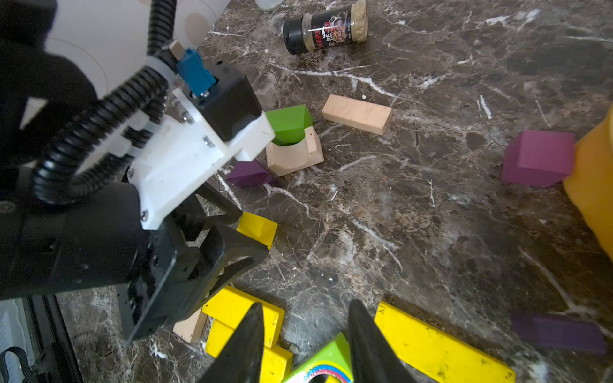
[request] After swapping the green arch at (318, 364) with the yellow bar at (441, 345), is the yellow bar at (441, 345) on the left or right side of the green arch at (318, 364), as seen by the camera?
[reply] left
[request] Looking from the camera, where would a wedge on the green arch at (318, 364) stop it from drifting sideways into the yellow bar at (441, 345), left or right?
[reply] right
